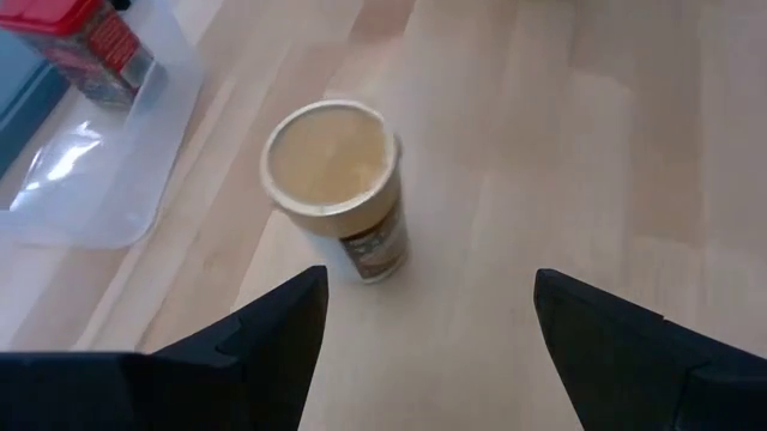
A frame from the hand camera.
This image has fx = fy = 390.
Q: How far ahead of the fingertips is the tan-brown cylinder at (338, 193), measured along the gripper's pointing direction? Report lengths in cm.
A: 5.6 centimeters.
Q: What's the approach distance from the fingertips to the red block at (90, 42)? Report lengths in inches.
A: 8.0 inches.
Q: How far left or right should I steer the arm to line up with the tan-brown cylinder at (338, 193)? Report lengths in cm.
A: Left by 3.0 centimeters.
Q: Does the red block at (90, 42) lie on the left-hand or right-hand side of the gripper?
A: Left.
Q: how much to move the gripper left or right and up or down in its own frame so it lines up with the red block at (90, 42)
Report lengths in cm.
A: Left by 22.2 centimeters; up by 8.1 centimeters.
